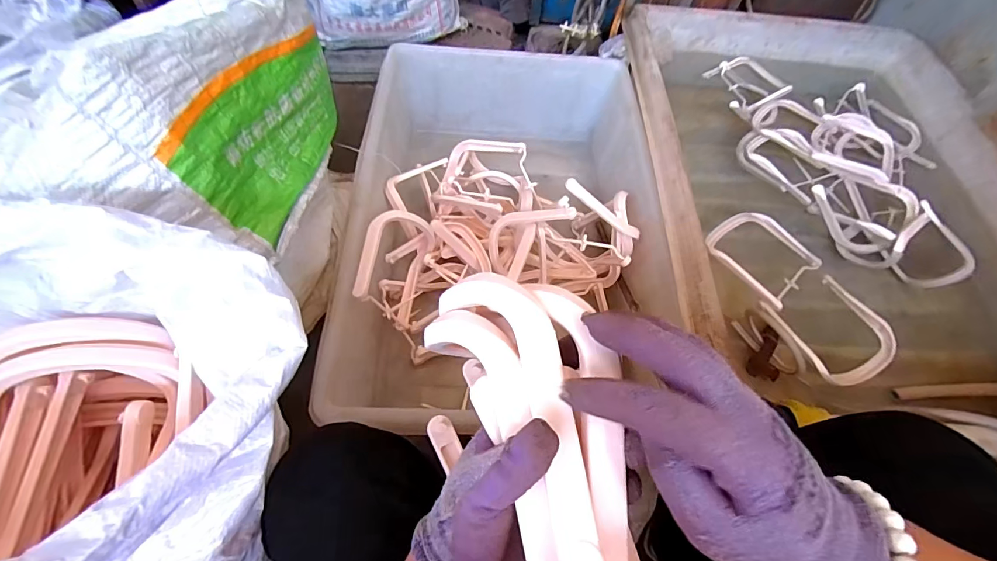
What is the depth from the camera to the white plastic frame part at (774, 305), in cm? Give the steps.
Opposite edges: (710, 231), (870, 379)
Actual span parallel to the image plane: about 42.2 cm
Apparent span = sqrt((870 - 710)^2 + (379 - 231)^2) = 218 px
Focal length: about 430 px
Distance = focal length * actual span / apparent span = 430 * 42.2 / 218 = 83.2 cm
